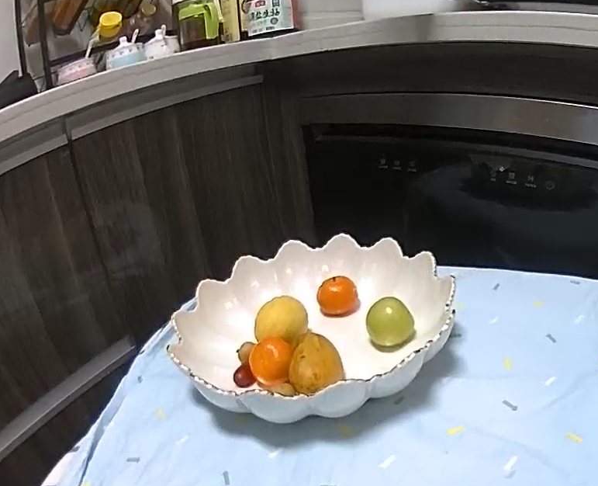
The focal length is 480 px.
Q: I'd like the distance from the camera to the surface at [106, 130]. Tell me briefly.
A: Looks like 0.639 m.
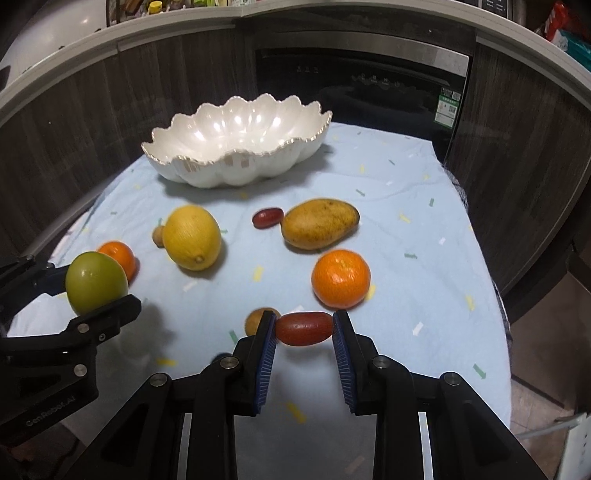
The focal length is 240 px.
Q: I'd like the distance from the camera to the surface at [411, 323]. Tell me briefly.
A: Looks like 0.162 m.
